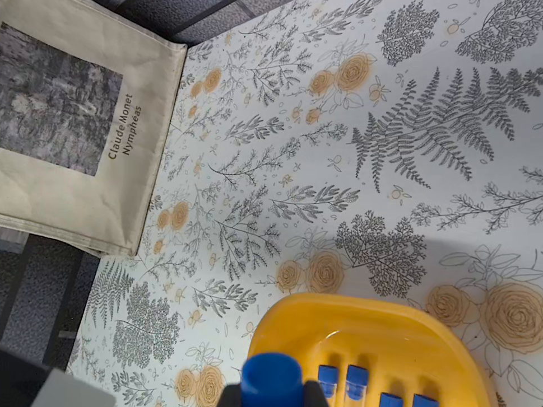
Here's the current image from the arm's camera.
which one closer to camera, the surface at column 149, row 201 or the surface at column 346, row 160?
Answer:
The surface at column 346, row 160
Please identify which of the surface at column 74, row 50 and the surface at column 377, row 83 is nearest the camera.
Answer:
The surface at column 377, row 83
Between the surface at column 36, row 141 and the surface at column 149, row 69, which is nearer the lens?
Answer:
The surface at column 36, row 141
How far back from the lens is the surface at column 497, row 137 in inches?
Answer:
10.9 inches
